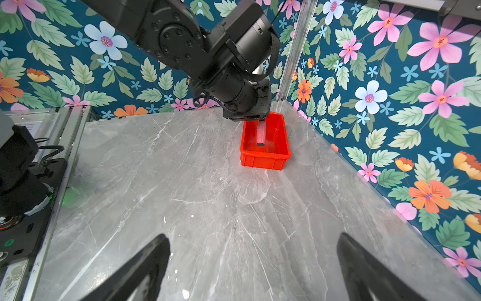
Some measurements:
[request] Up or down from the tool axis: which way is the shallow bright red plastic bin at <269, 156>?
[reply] down
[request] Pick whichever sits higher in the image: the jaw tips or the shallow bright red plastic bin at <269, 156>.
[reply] the shallow bright red plastic bin at <269, 156>
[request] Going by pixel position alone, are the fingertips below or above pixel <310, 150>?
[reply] below
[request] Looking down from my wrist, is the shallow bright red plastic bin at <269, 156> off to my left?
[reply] no
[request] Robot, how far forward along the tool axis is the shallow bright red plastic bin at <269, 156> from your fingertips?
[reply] 31.6 centimeters
